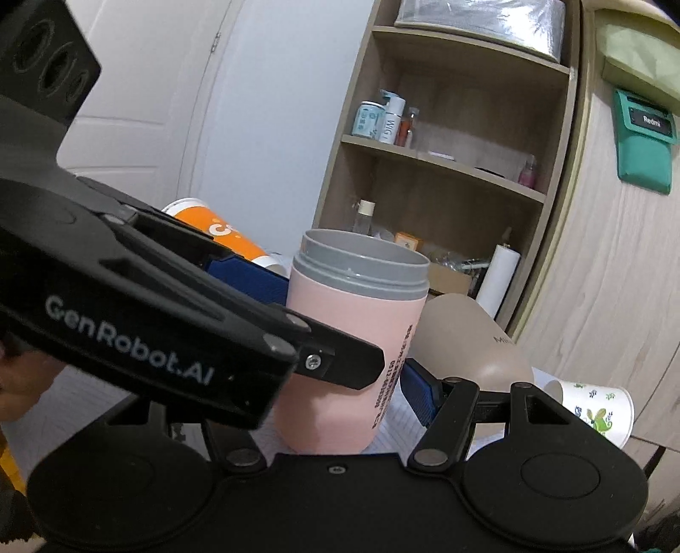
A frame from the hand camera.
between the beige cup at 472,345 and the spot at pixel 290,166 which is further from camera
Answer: The spot at pixel 290,166
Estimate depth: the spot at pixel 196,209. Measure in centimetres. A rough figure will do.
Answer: 29 cm
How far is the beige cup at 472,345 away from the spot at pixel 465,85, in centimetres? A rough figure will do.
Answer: 88 cm
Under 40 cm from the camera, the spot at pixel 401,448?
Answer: Yes
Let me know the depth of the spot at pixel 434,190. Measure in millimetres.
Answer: 852 mm
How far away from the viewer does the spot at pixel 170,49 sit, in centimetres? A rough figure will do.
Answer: 84 cm
